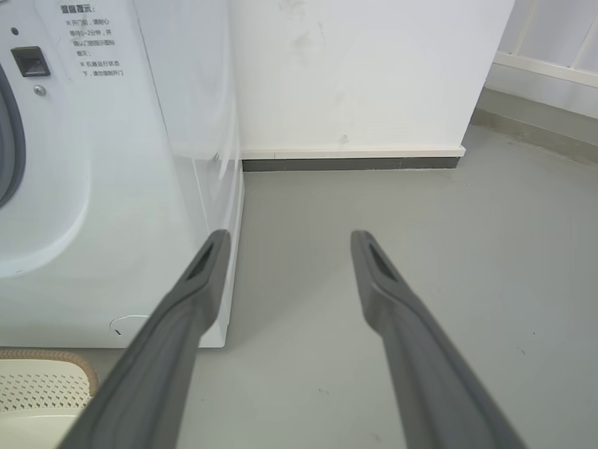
**Based on this photo, what's the distance between the spot at 18,217 and the white wall at 355,75? (in inches) Number only.**
29.8

**What's the camera's distance to the white wall at 355,75? (in inches) Number only.**
31.2

**Which object lies further away from the lens, the spot at 440,181 or the spot at 159,265?**
spot at 440,181

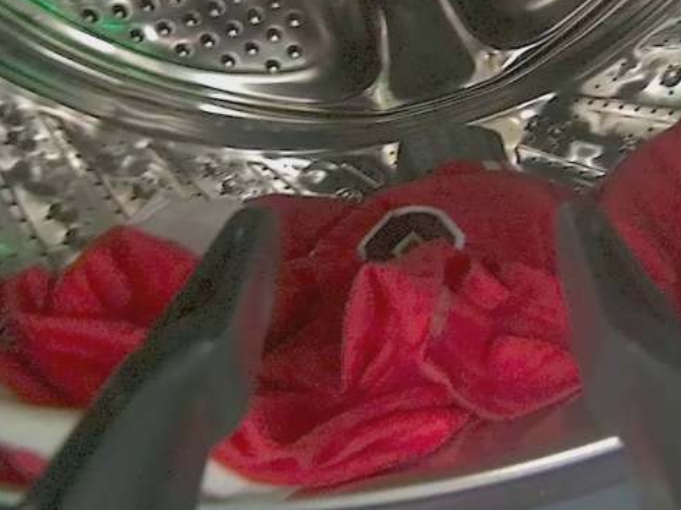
**Based on this photo, what's the distance between the spot at 477,437 and the spot at 357,41? (in inches) Number only.**
11.2

**What's the camera's distance to the spot at 252,499? (in inches) Number only.**
7.3

**Which object lies further away from the lens, the spot at 477,437 or the spot at 457,54?**
spot at 457,54

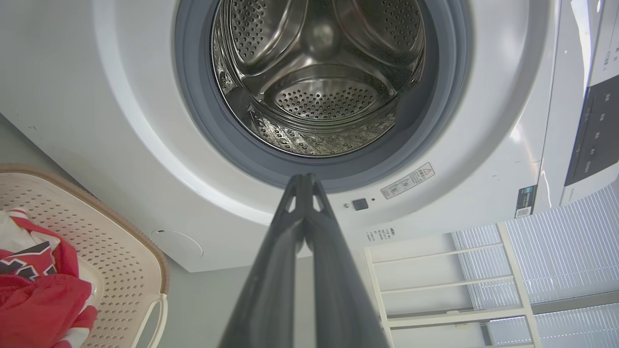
**Based on this photo, what's the distance between the spot at 318,118 and the spot at 468,310? (in inches) Number only.**
82.2

**What's the camera's distance to the spot at 318,118? (in inches) Number only.**
29.2

**Which object lies further away from the lens, the spot at 86,45 or the spot at 468,310?**
spot at 468,310

